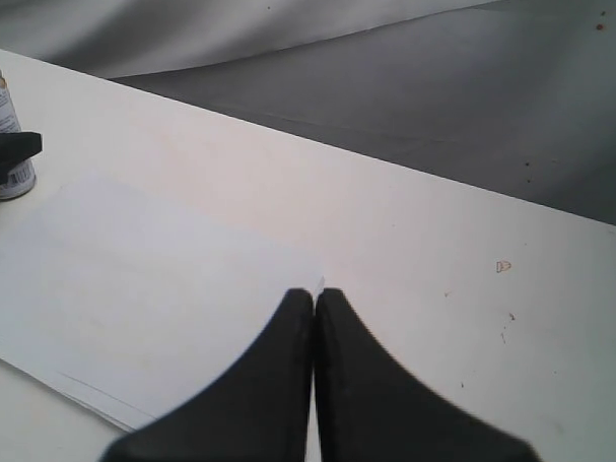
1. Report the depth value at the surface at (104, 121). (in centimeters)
It's 67.6cm away.
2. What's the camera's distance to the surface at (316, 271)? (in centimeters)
Close to 50.5cm.
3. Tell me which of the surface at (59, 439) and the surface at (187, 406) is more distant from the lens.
The surface at (59, 439) is further away.
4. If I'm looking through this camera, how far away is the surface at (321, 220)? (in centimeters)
Depth: 56.7cm.
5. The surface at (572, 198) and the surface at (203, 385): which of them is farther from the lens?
Farther: the surface at (572, 198)
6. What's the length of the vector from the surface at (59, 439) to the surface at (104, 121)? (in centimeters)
Straight line: 43.9cm.
